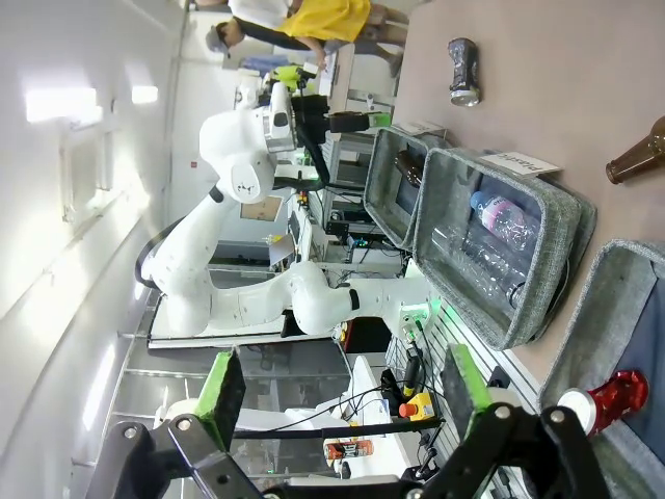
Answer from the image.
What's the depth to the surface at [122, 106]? Approx. 3.204 m
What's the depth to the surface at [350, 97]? Approx. 2.270 m
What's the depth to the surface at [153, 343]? Approx. 3.428 m
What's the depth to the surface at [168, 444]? Approx. 0.090 m
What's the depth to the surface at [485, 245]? Approx. 0.591 m
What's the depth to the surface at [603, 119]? Approx. 0.366 m
